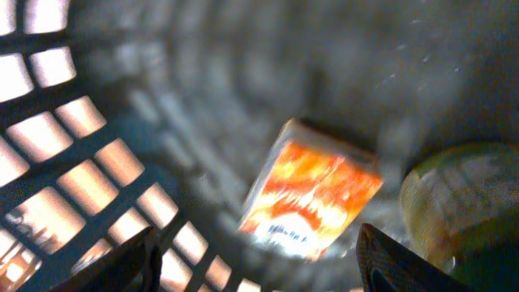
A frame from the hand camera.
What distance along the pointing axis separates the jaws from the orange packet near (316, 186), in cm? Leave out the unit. 4.0
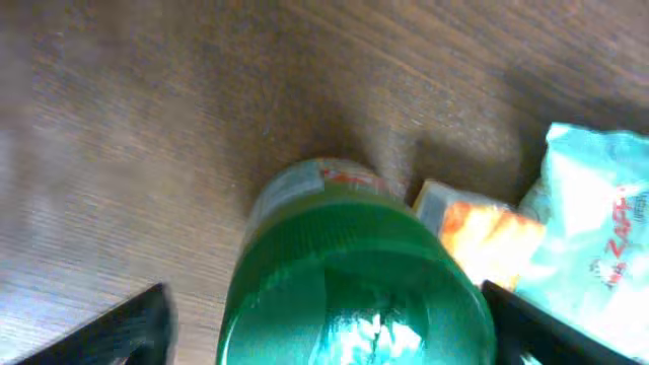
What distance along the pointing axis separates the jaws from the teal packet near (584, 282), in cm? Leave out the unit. 2.7
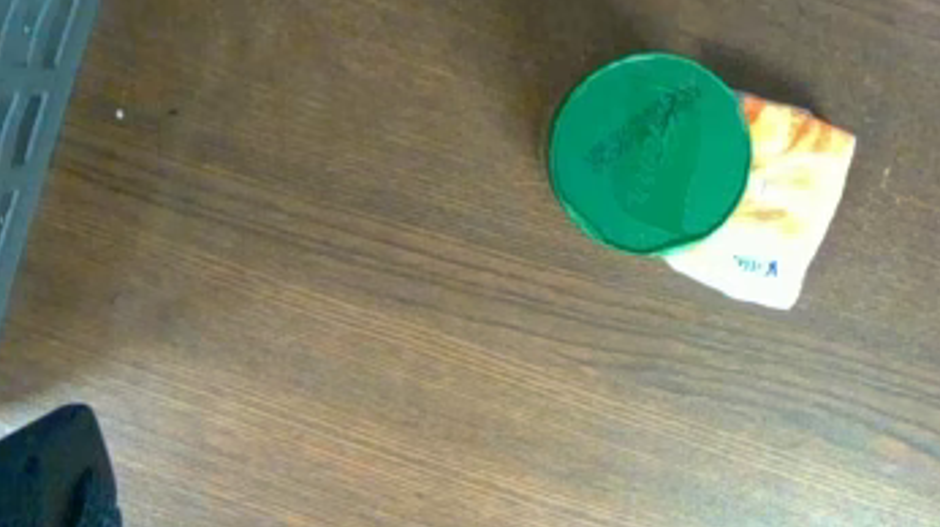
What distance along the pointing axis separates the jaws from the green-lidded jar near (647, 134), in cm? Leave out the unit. 18.7
